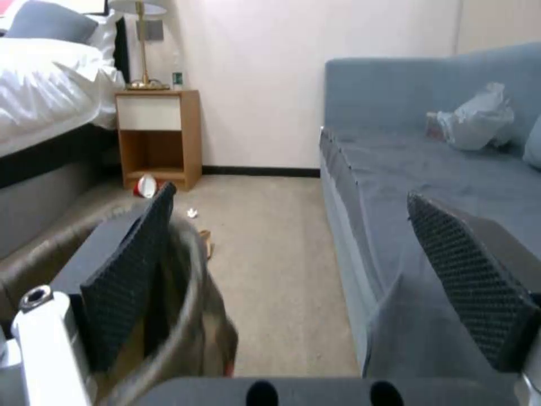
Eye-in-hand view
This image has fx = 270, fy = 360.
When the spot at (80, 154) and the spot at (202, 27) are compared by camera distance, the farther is the spot at (202, 27).
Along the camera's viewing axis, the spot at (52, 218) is 1.17 meters out.
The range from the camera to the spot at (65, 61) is 1.13 meters.
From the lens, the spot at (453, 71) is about 1.25 meters away.
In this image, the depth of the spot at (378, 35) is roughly 1.50 meters.
